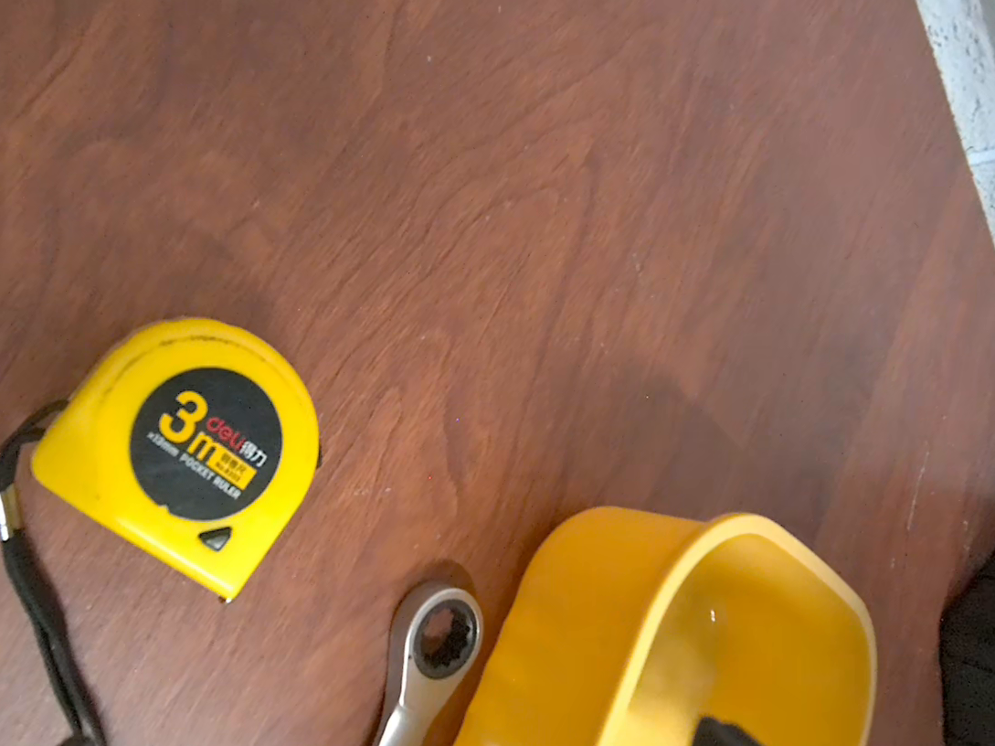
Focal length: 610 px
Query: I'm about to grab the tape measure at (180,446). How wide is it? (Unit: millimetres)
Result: It's about 56 millimetres across.
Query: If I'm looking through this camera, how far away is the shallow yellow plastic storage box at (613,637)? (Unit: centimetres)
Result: About 17.2 centimetres.
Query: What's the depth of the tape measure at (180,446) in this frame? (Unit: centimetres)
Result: That's 14.2 centimetres.
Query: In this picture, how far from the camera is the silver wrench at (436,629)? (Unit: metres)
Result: The camera is 0.215 metres from the silver wrench at (436,629).
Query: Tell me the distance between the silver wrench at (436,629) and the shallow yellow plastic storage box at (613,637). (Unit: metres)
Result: Straight line: 0.065 metres.
